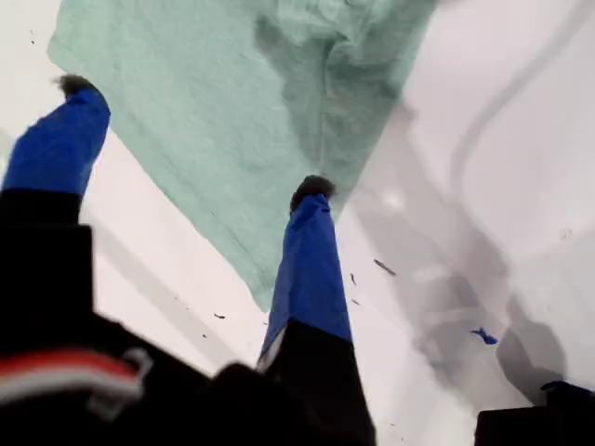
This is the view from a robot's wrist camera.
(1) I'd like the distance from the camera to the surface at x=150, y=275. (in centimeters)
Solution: 40.2 cm, roughly.
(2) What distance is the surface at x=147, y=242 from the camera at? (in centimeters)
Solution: That's 38.6 cm.
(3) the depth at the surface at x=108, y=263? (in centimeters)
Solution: It's about 41.7 cm away.
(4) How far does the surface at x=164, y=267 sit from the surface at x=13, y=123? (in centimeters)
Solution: Straight line: 17.2 cm.
